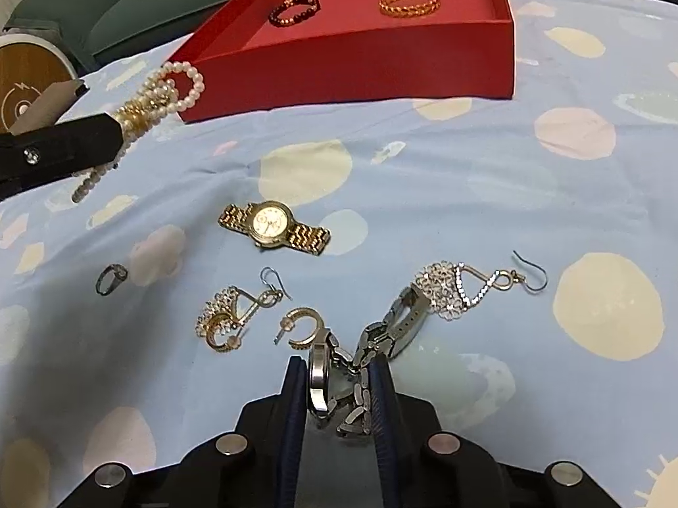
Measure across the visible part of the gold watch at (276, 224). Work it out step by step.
Actual size ≈ 2.3 cm
Edge pixels: (263, 248), (286, 206)
Size in the image = sqrt((286 - 263)^2 + (248 - 206)^2) = 48 px
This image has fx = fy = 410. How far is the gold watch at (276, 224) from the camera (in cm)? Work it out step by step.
Depth = focal length * actual size / size in the image = 410 * 2.3 / 48 = 19.6 cm
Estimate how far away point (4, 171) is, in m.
0.082
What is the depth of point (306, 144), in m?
0.225
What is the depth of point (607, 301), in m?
0.129
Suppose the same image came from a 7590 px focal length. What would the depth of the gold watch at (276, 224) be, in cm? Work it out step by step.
Depth = focal length * actual size / size in the image = 7590 * 2.3 / 48 = 363.7 cm
